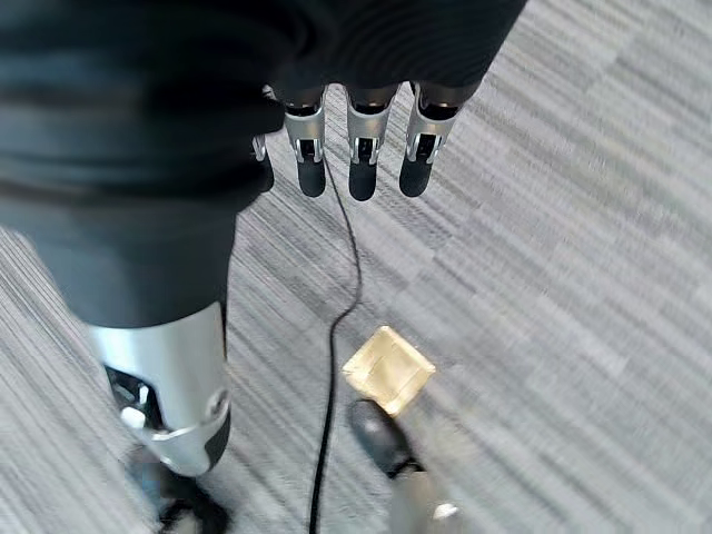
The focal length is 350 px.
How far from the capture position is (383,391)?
573 millimetres

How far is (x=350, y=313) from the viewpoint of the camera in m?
0.599

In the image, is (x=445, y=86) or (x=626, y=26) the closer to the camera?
(x=445, y=86)

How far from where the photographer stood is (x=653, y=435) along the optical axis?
53.9cm

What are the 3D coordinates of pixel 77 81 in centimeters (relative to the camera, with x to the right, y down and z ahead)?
(-3.1, -2.4, 4.1)

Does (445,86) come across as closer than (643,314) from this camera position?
Yes

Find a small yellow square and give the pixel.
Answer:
(386, 369)

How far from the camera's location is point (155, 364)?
0.062m

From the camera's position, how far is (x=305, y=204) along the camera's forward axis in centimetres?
65.4

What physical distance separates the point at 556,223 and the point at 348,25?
2.263ft

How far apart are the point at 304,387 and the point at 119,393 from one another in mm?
534

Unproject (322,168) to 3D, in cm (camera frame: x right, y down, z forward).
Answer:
(-0.9, -5.7, 17.4)

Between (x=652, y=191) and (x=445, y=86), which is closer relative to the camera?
(x=445, y=86)

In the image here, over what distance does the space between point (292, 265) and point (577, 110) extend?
61.1cm

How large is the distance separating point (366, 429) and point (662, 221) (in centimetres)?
62.5

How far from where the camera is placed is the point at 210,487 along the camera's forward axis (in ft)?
1.814

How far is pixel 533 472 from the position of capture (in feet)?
1.766

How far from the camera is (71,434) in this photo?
581 millimetres
